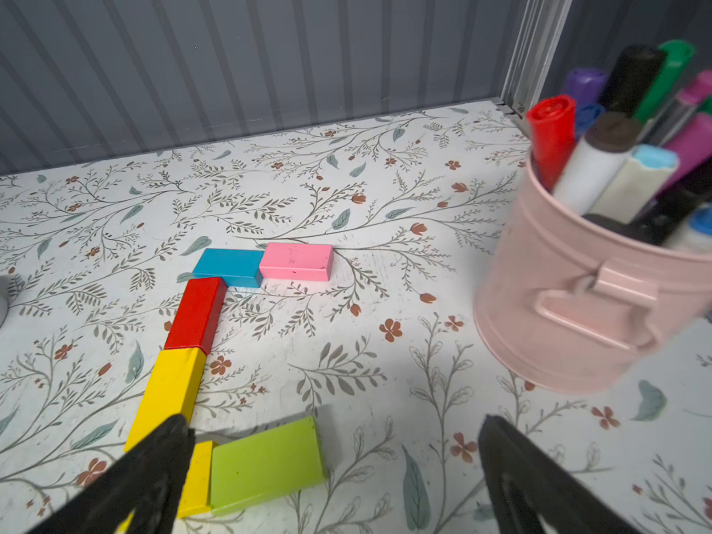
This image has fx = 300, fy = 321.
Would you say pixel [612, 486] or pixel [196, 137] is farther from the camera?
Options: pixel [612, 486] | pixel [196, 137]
pixel [196, 137]
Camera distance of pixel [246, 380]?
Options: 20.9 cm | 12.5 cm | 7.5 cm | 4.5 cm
20.9 cm
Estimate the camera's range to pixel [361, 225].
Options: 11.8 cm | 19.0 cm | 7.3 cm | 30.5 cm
30.5 cm
